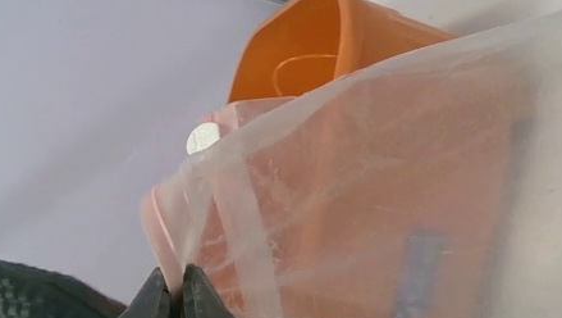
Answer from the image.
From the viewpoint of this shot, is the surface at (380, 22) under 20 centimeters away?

nope

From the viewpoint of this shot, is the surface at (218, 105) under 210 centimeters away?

yep

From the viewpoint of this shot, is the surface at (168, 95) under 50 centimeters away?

nope

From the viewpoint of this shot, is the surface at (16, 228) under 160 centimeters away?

yep

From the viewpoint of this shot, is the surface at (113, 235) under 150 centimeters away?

yep

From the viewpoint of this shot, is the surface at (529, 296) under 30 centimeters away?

nope

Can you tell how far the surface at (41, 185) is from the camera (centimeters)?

around 82.0 centimeters

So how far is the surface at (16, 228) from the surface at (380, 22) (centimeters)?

around 65.7 centimeters

